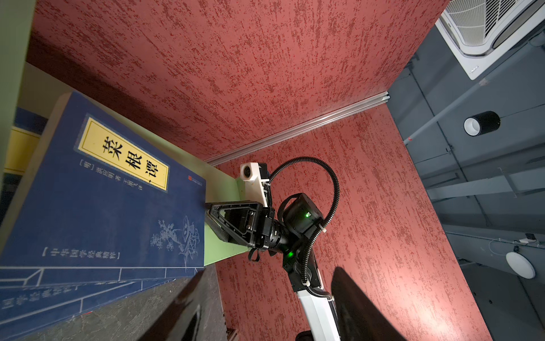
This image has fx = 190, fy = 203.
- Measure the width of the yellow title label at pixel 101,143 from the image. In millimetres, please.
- 26 mm
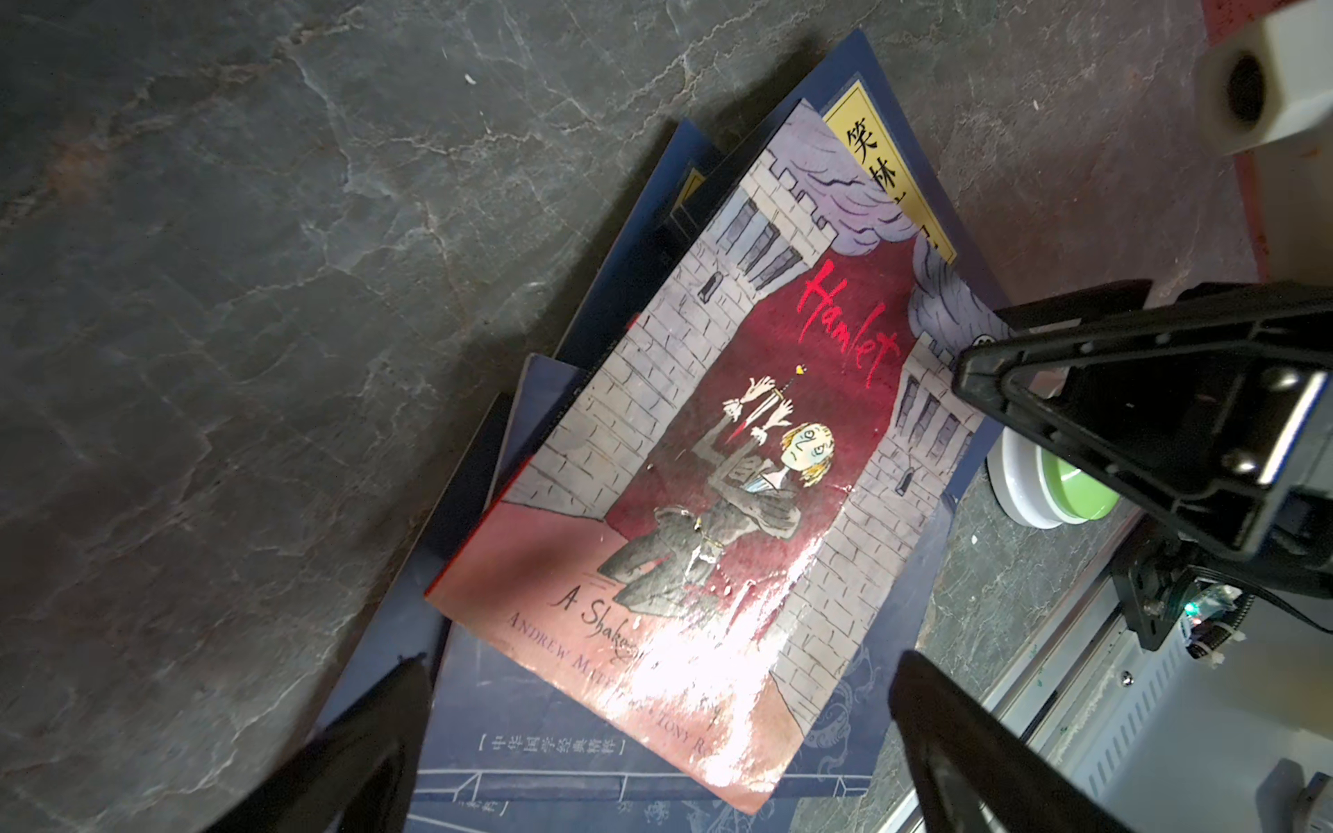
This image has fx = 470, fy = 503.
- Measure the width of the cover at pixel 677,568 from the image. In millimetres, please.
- 129 mm
